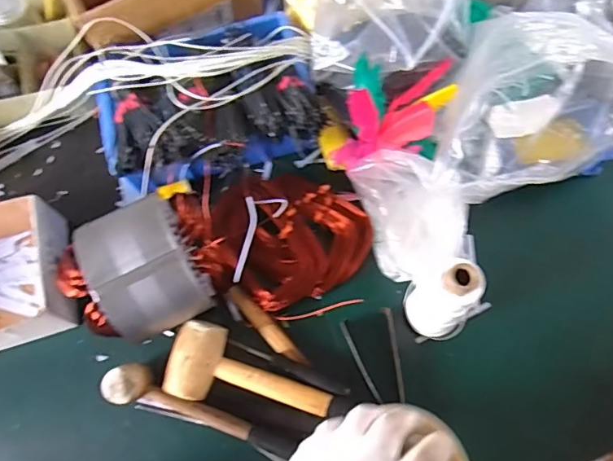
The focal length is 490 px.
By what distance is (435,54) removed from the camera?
1.979 ft

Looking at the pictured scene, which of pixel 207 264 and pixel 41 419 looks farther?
pixel 41 419

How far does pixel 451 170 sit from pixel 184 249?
306mm

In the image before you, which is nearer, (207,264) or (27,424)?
(207,264)

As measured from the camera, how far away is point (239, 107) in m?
0.670

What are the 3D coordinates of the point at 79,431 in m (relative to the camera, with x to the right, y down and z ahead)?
(-0.283, 0.250, 0.620)

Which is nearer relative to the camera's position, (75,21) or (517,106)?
(517,106)

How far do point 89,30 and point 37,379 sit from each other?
1.625 feet

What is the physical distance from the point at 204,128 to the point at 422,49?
0.293m

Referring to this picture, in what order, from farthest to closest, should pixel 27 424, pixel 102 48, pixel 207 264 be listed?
pixel 102 48 → pixel 27 424 → pixel 207 264

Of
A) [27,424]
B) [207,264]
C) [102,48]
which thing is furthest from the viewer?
[102,48]

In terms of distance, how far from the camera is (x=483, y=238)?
0.692 m

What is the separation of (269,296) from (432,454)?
14.36 inches

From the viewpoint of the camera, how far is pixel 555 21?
53.6 cm

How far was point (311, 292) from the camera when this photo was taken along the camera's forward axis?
66.3cm

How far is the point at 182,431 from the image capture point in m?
0.617

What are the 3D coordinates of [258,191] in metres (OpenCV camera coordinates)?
(-0.066, -0.054, 0.687)

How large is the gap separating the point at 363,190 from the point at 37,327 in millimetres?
462

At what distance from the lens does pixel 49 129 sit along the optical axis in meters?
0.809

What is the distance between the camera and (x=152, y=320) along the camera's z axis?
588 mm

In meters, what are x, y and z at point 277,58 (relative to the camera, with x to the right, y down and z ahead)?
(-0.042, -0.252, 0.723)

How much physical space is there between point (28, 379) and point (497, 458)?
0.603 meters

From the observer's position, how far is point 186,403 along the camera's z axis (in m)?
0.599
